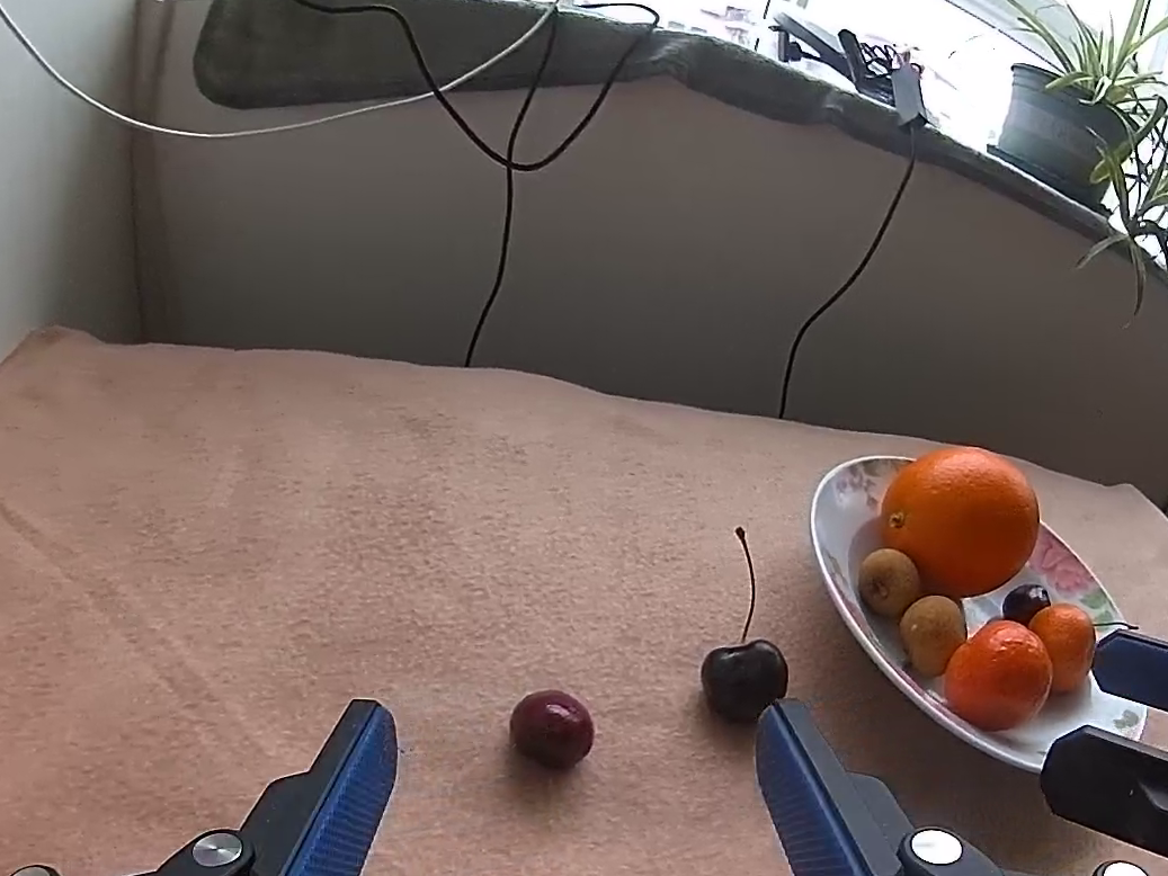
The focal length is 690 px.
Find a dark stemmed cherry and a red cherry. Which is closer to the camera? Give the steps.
Dark stemmed cherry: pixel (746, 680), depth ≈ 20.8 cm
Red cherry: pixel (554, 729), depth ≈ 18.4 cm
Compare the depths: 18.4 < 20.8
Closer: red cherry
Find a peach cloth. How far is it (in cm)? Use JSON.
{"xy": [251, 551], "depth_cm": 22.5}
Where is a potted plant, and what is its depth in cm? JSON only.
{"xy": [1088, 110], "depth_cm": 38.3}
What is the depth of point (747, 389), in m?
0.513
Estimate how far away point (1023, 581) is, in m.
0.288
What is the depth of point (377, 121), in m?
0.367
